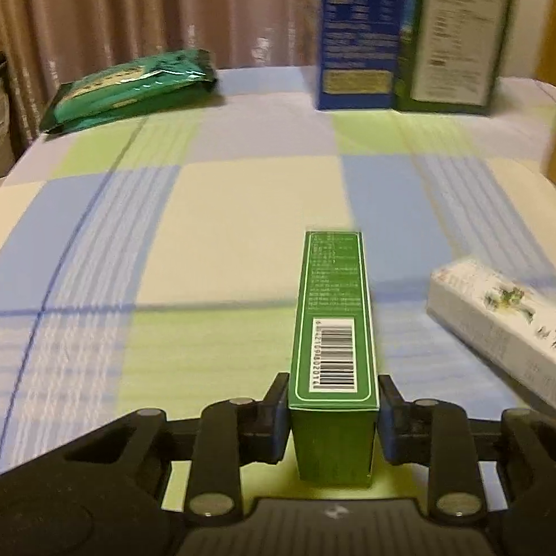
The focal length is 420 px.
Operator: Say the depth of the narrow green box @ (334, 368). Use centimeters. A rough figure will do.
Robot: 14
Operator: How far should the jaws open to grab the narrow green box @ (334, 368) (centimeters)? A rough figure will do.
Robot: 3
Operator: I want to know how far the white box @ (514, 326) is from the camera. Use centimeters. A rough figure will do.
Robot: 20
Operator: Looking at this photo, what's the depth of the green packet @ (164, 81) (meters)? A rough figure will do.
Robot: 0.42
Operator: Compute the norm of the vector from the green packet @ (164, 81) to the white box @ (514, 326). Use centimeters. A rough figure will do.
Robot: 44
